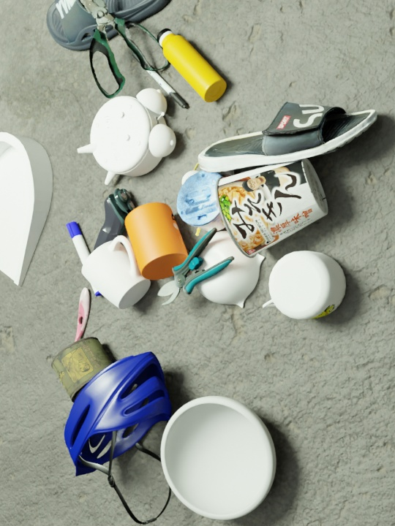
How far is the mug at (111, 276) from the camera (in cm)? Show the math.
Edges: (99, 245), (131, 306)
True span across the line of sight: about 11.1 cm
Span in the image = sqrt((131 - 99)^2 + (306 - 245)^2) = 69 px
Focal length: about 670 px
Distance = focal length * true span / span in the image = 670 * 11.1 / 69 = 107.8 cm
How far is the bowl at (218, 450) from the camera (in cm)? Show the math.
Edges: (217, 395), (217, 520)
True span across the line of sight: about 18.3 cm
Span in the image = 520 - 395 = 125 px
Distance = focal length * true span / span in the image = 670 * 18.3 / 125 = 98.1 cm
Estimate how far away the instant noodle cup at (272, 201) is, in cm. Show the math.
Edges: (223, 221), (321, 183)
True span across the line of sight: about 14.5 cm
Span in the image = sqrt((321 - 223)^2 + (221 - 183)^2) = 105 px
Distance = focal length * true span / span in the image = 670 * 14.5 / 105 = 92.5 cm
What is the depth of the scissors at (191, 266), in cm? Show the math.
Edges: (216, 228), (164, 305)
True span across the line of sight: about 13.6 cm
Span in the image = sqrt((216 - 164)^2 + (305 - 228)^2) = 93 px
Distance = focal length * true span / span in the image = 670 * 13.6 / 93 = 98.0 cm
